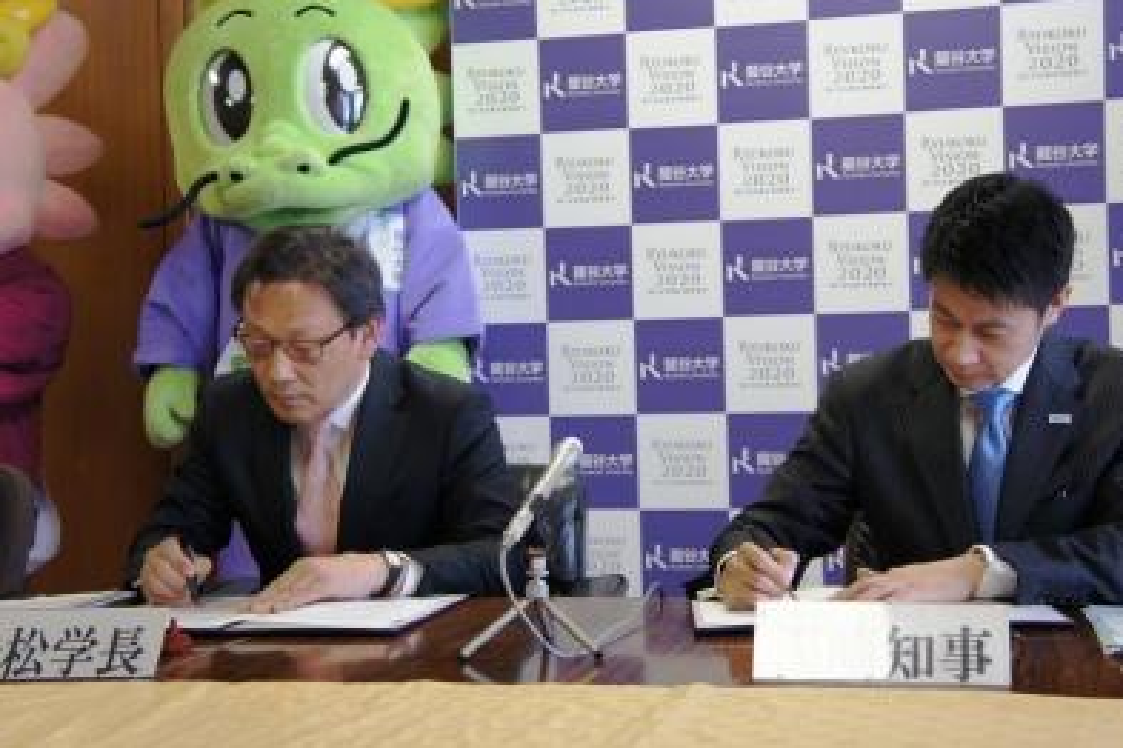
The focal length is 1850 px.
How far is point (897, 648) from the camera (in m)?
1.662
